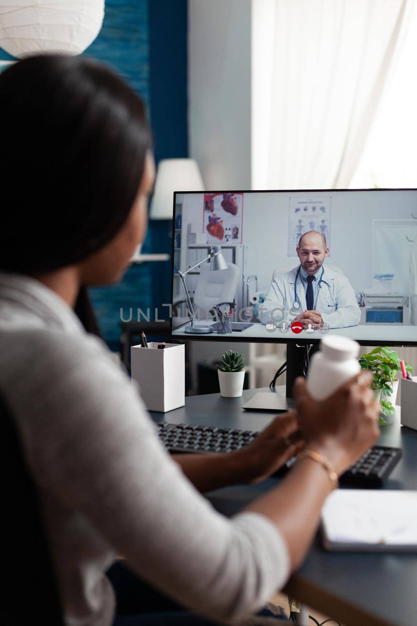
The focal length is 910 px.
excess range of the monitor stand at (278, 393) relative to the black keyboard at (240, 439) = 0.39 m
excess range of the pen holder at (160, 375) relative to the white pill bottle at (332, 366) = 0.49 m
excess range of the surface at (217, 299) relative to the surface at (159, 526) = 0.70 m
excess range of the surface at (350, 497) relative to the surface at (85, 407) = 0.25 m
